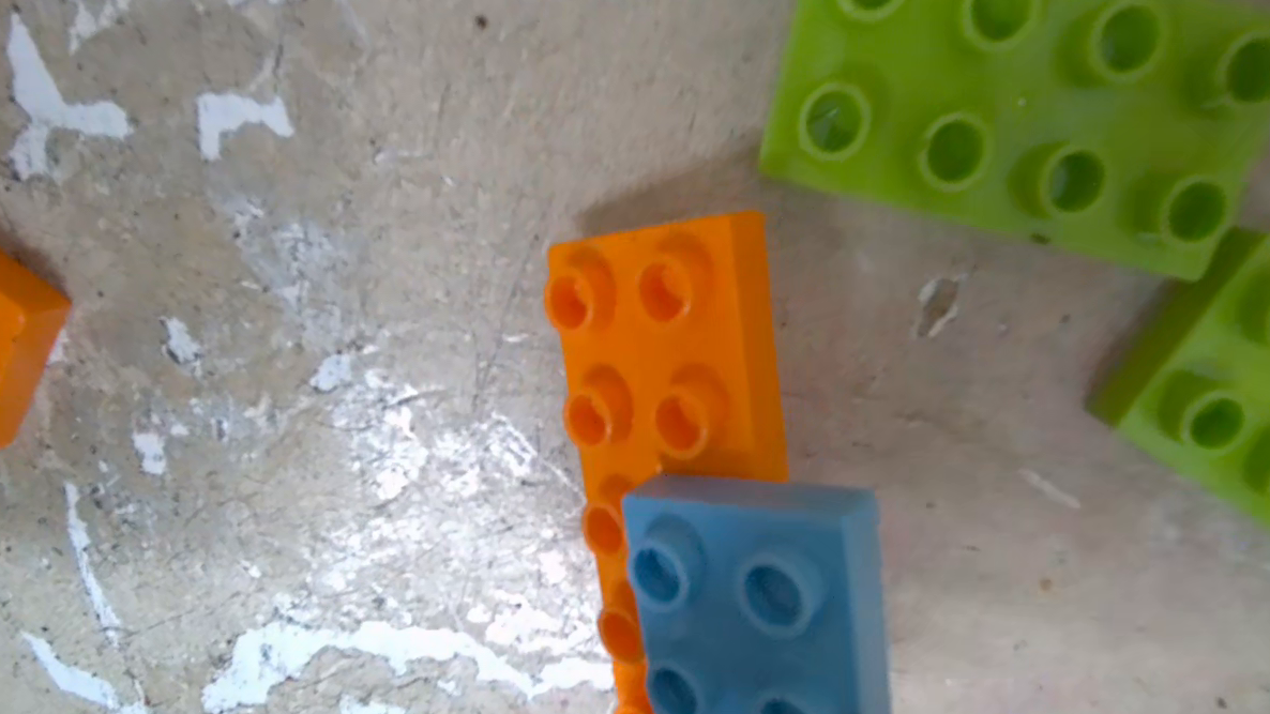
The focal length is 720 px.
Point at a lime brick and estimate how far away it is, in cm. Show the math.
Pixel: (1010, 89)
Edges: (791, 35), (1259, 154)
Size in pixels = √((1259 − 791)² + (154 − 35)²) = 483 px
Physical size ≈ 6.3 cm
Distance = focal length × physical size / size in pixels = 720 × 6.3 / 483 = 9.4 cm
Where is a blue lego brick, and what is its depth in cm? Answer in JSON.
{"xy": [753, 562], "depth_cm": 8.2}
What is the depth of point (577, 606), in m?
0.134
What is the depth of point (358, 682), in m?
0.144
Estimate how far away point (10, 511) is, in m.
0.138
